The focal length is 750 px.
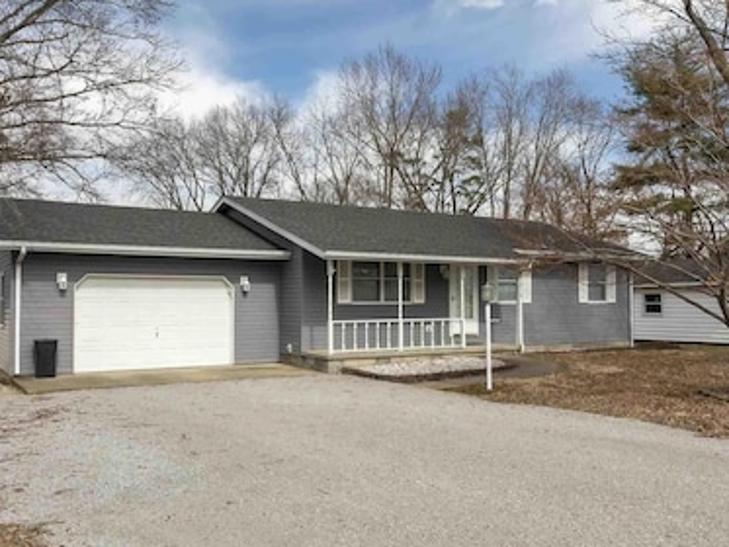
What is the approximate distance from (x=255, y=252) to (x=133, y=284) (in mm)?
2661

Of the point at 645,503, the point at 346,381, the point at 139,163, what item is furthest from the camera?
the point at 139,163

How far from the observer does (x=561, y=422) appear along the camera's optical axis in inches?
372

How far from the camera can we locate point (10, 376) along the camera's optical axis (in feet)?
46.2

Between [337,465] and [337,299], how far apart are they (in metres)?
10.0

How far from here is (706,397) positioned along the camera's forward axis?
37.0 feet

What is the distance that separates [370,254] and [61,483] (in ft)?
33.7

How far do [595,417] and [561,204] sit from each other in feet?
17.5

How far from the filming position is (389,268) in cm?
1807

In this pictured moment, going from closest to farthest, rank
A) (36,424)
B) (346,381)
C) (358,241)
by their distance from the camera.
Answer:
(36,424), (346,381), (358,241)

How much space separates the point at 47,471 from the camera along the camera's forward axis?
699 cm

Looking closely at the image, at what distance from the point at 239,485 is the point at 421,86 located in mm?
30110

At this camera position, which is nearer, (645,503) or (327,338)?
(645,503)

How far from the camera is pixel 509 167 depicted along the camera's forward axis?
116 ft

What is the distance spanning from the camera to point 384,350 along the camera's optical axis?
55.2ft

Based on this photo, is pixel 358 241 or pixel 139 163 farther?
pixel 139 163

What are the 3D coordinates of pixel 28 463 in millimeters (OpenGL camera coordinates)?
(-3311, -1875, -7339)

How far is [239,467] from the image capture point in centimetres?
700

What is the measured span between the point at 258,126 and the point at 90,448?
31930mm

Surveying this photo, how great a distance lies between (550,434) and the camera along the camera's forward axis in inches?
340

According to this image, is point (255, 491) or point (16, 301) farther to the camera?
point (16, 301)

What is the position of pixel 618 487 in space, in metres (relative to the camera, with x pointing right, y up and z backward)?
(2.08, -1.75, -6.23)

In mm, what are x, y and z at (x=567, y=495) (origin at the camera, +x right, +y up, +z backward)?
(1605, -1753, -6001)
